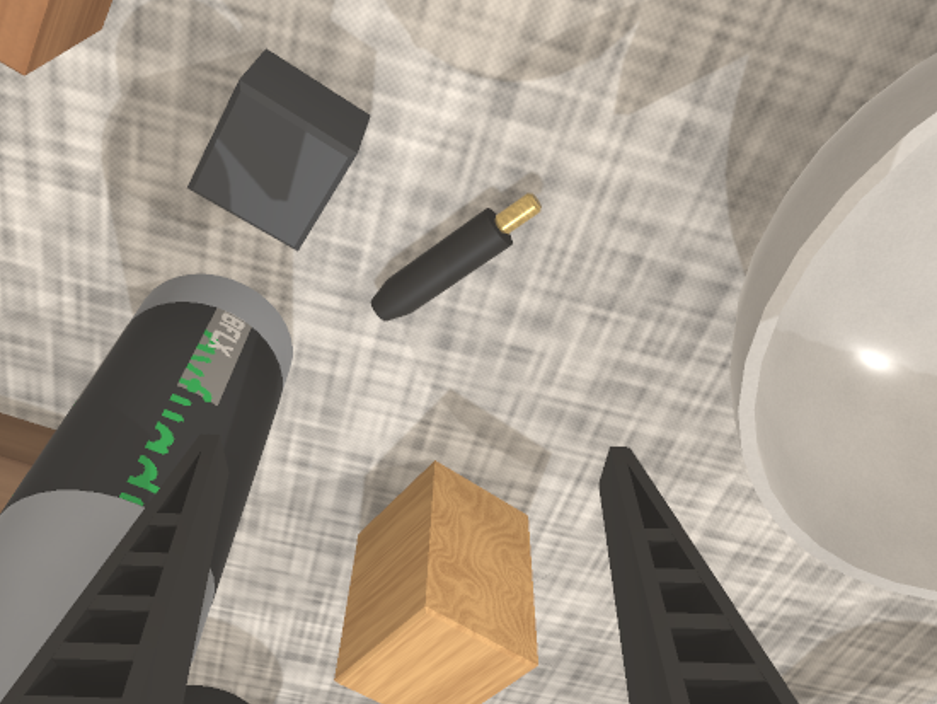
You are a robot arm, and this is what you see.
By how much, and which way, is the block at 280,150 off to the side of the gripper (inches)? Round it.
1in to the left
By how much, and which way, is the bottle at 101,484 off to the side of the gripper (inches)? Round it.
2in to the left
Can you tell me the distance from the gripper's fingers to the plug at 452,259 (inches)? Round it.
Approximately 3in
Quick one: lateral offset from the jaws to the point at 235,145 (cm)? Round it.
4cm to the left
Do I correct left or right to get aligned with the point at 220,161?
Left
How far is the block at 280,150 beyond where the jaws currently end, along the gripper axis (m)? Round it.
Approximately 0.06m
